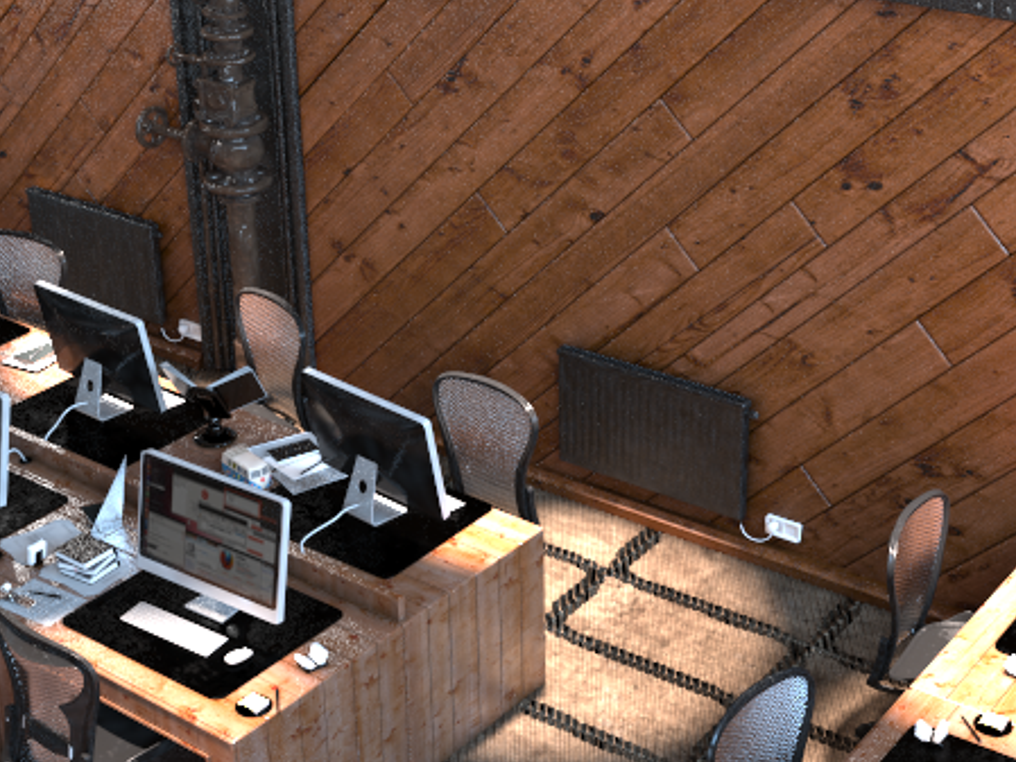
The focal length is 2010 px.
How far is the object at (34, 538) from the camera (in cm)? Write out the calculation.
Endpoints: (9, 556), (76, 525)
Real size ≈ 29.6 cm
Apparent size = sqrt((76 - 9)^2 + (556 - 525)^2) = 74 px
Depth = focal length * real size / apparent size = 2010 * 29.6 / 74 = 804.0 cm
